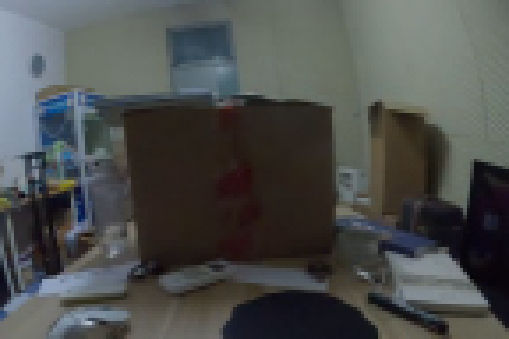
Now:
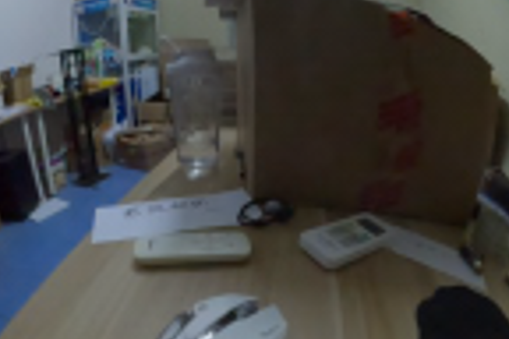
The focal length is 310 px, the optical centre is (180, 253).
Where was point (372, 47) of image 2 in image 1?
[206, 143]
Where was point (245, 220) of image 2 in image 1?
[132, 277]
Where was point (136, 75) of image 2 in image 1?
[92, 178]
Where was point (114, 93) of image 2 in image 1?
[74, 195]
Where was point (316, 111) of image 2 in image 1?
[171, 198]
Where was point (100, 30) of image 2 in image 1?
[59, 132]
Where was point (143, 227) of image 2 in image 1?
[69, 286]
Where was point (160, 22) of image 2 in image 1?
hidden
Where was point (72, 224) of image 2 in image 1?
hidden
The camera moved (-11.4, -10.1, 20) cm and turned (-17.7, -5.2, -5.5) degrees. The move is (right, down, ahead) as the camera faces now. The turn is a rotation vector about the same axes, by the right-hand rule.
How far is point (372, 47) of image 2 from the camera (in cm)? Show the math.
Same point in image 1: (206, 143)
Lens distortion: too large to triangulate
Estimated depth ≈ 25.2 cm
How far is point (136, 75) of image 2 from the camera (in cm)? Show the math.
Same point in image 1: (92, 178)
Lens distortion: too large to triangulate
Estimated depth ≈ 291.6 cm
